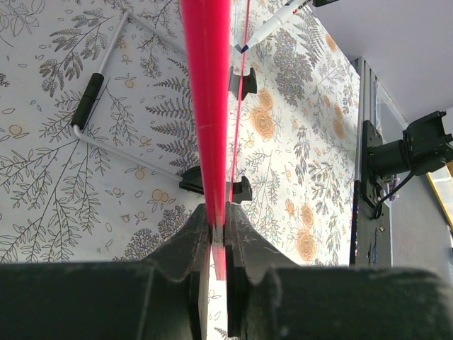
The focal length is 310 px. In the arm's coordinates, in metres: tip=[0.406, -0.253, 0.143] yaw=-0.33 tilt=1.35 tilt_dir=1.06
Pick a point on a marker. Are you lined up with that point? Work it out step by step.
Marker: pixel (273, 24)
Spot straight below the gripper: (120, 246)
Error right in the picture ≈ 0.038 m
Error up in the picture ≈ 0.145 m
Picture right, in the arm's axes = (cos(yaw), sin(yaw)) = (cos(-0.33), sin(-0.33)) = (0.946, -0.324)
Picture up, in the arm's axes = (-sin(yaw), cos(yaw)) = (0.324, 0.946)
Move = error right × picture right + error up × picture up = 0.038 × (0.946, -0.324) + 0.145 × (0.324, 0.946) = (0.083, 0.125) m
New position = tip + move = (0.406, -0.253) + (0.083, 0.125) = (0.489, -0.128) m
Distance to move = √(0.083² + 0.125²) = 0.150 m
Lined up (within 0.02 m)? 0.150 ≥ 0.02, so no
